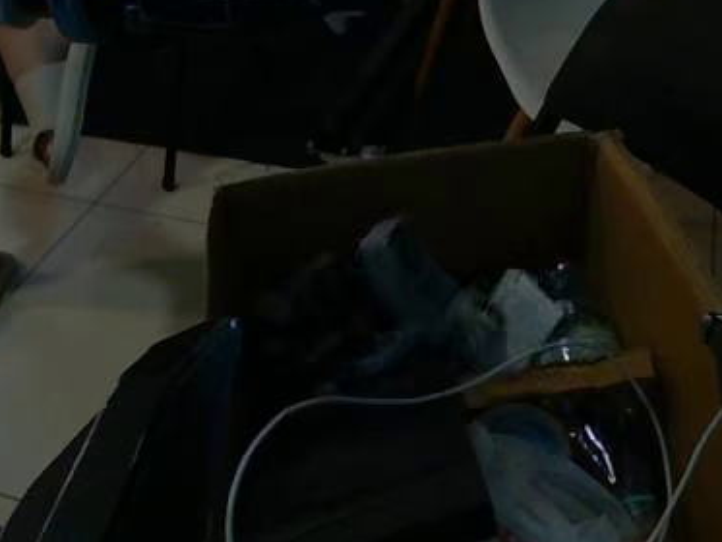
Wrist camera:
- What depth does the camera see the spot at pixel (407, 254) at, in mm?
= 602
- How far away from the viewer does the spot at pixel (713, 320) sit, in mm?
= 105
- Check which of the spot at pixel (10, 258) and the spot at pixel (405, 384) is farther from the camera.
= spot at pixel (10, 258)
- How far off is the spot at pixel (57, 150) from whoever took this picture, in mm?
= 1000
- Give the depth of the spot at pixel (144, 409) relative to the camera. (Unit: mm)
= 82
- Estimate how far the spot at pixel (713, 320) lies from the spot at pixel (407, 254) in the physical scene. (Unit: mm)
= 498
